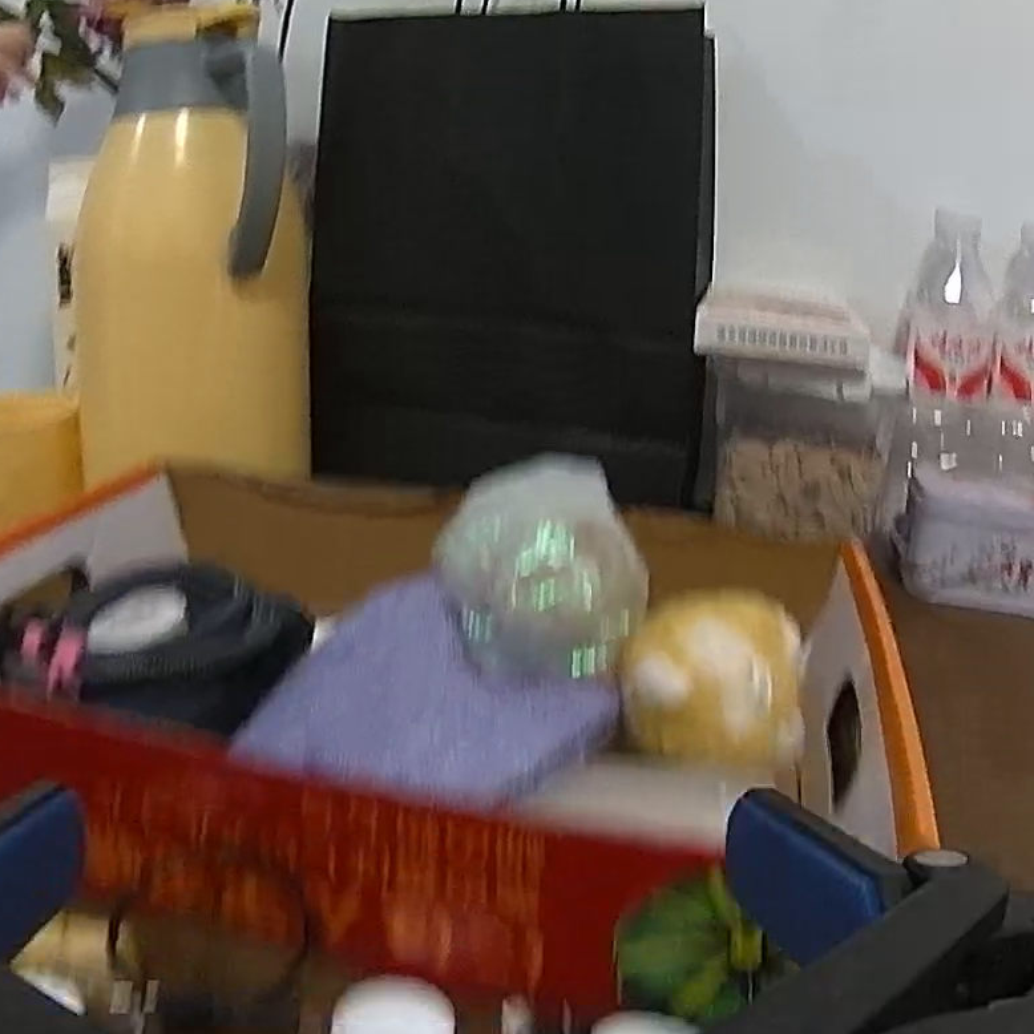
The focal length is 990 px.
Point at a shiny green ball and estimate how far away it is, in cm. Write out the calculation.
Location: (541, 580)
Edge pixels: (501, 467), (582, 680)
Size in pixels = √((582 - 501)² + (680 - 467)²) = 228 px
Actual size ≈ 7.1 cm
Distance = focal length · actual size / size in pixels = 990 · 7.1 / 228 = 30.8 cm
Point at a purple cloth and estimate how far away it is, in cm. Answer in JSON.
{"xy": [421, 706], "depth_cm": 29.2}
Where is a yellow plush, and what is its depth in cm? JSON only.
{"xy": [721, 673], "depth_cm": 26.8}
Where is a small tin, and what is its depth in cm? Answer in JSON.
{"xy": [986, 544], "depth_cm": 49.9}
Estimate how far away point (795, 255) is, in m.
0.615
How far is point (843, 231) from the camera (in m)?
0.597
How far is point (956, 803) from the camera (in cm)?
32.8
